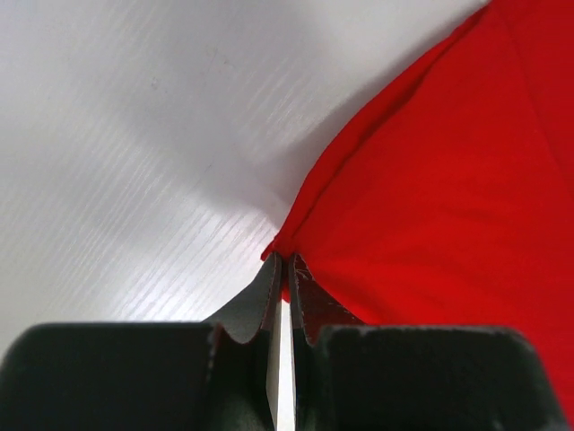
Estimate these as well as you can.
> how far away is the surface at x=168, y=42 from the camera in this shot
Report lengths in cm. Leave out the unit.
13.3
> how far away is the surface at x=412, y=114 from the camera in this shot
Report lengths in cm. Leave out the unit.
12.7
> how far away is the surface at x=277, y=316 from the camera in this shot
Report lengths in cm. Leave out the unit.
8.3
> how far away is the surface at x=480, y=53 from the camera in this shot
Report lengths in cm. Leave out the unit.
12.2
> how far away is the surface at x=75, y=37 from the camera in this shot
Report lengths in cm. Leave out the unit.
12.9
> how far away is the surface at x=156, y=368 from the camera in this shot
Report lengths in cm. Leave out the unit.
3.1
